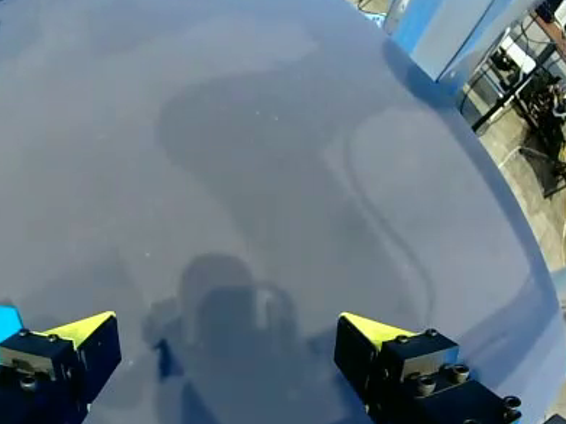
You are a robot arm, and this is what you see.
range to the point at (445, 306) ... 30.9 cm
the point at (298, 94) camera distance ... 35.7 cm
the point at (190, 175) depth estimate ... 30.2 cm
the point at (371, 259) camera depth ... 30.9 cm
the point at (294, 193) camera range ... 31.6 cm
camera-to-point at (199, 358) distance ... 25.1 cm
